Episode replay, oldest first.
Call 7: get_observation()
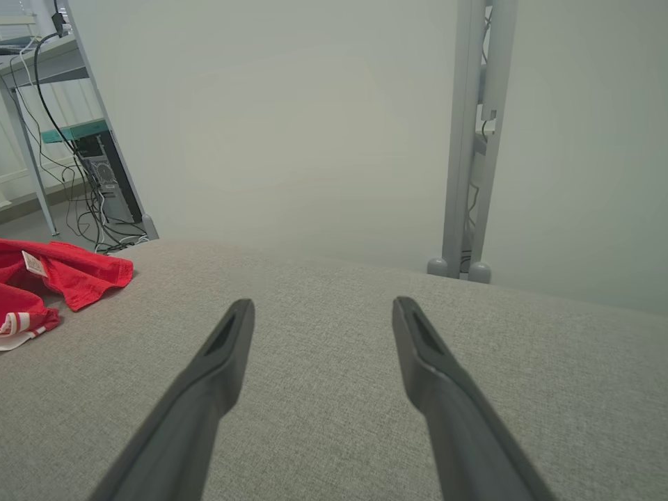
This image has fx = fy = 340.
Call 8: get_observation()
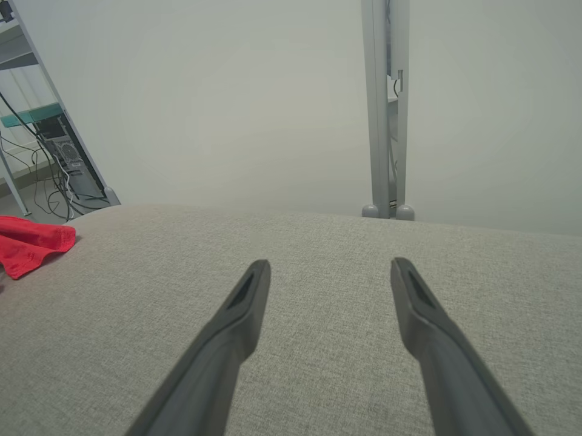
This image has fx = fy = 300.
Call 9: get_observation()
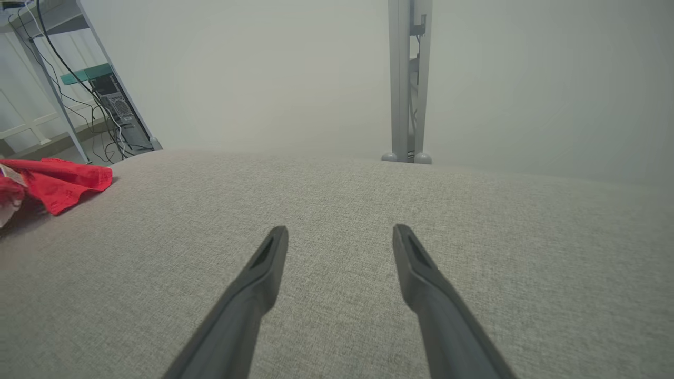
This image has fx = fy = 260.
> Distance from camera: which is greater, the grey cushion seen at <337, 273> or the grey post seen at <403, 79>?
the grey post
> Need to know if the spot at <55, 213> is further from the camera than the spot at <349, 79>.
no
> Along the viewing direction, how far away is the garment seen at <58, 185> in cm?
33.5 centimetres
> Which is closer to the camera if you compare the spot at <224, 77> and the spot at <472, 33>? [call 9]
the spot at <472, 33>
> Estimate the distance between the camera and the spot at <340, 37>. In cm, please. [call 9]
51.5 centimetres
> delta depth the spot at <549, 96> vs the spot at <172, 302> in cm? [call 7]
12.3 centimetres
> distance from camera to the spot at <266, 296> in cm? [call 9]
8.1 centimetres
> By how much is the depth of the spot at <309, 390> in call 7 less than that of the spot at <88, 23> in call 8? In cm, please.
55.2 centimetres
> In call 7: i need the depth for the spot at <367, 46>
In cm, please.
58.3 centimetres
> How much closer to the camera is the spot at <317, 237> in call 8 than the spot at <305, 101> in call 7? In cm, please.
32.6 centimetres
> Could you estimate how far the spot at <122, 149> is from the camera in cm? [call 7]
103.3 centimetres
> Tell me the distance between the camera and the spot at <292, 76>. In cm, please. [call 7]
66.7 centimetres
